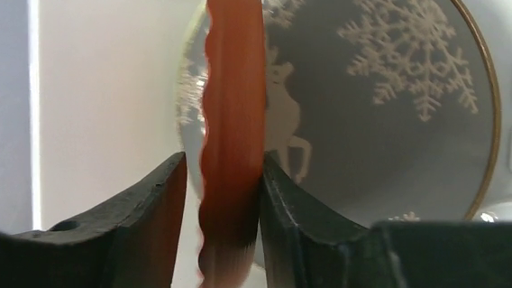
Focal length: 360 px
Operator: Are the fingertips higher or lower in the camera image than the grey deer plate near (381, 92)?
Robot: Lower.
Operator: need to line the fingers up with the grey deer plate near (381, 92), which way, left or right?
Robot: Right.
